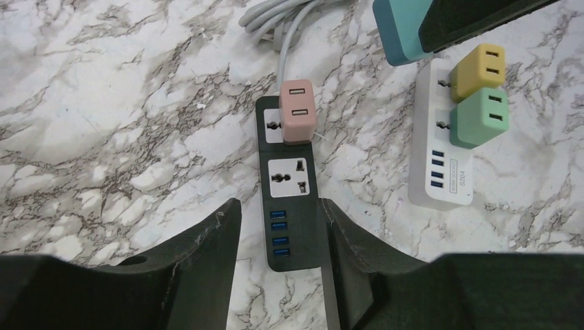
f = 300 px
[INFO] distance from fingertips to the white power strip at (441,161): 202mm
[INFO] fingertips → the yellow plug at (477,72): 234mm
[INFO] the black power strip at (288,185) distance along gripper axis: 73mm
[INFO] L/R of the green plug at (479,116) w.r.t. gripper: right
[INFO] lateral move to align with the black power strip at (288,185): 3mm right
[INFO] forward reach from the gripper tips to the green plug at (479,116): 114mm
